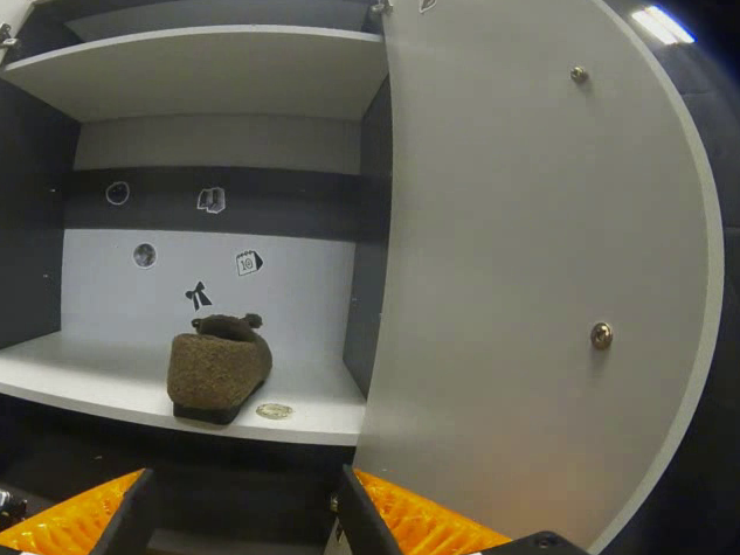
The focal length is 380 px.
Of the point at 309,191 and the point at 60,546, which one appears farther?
the point at 309,191

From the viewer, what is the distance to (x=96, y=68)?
302mm

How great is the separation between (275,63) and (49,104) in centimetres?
35.6

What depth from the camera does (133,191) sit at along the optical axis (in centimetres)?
50.5

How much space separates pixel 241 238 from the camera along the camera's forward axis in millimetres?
550

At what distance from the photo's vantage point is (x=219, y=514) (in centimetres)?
34.5

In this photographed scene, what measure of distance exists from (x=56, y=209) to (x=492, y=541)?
684 mm

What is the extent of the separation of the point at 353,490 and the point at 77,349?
0.501 m

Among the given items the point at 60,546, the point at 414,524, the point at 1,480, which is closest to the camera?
the point at 60,546

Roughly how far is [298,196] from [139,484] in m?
0.524

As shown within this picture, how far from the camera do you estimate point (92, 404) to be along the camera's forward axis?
0.258m

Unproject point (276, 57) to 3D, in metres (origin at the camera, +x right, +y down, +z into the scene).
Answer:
(-0.081, -0.298, 0.363)

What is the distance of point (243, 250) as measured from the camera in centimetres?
55.2

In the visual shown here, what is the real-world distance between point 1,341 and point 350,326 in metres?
0.525

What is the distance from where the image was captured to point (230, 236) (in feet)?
1.793

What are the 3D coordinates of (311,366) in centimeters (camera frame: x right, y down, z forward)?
(-8.2, 14.6, 52.5)

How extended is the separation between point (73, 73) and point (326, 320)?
56.0 centimetres

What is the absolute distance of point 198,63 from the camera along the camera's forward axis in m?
0.353

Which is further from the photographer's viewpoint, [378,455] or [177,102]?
[177,102]

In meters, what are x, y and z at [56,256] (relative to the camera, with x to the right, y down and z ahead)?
(-0.504, -0.058, 0.457)

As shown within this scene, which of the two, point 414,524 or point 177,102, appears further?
point 177,102

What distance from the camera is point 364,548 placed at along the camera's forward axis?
9.3cm

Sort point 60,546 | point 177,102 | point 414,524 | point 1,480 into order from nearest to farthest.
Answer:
point 60,546 < point 414,524 < point 1,480 < point 177,102
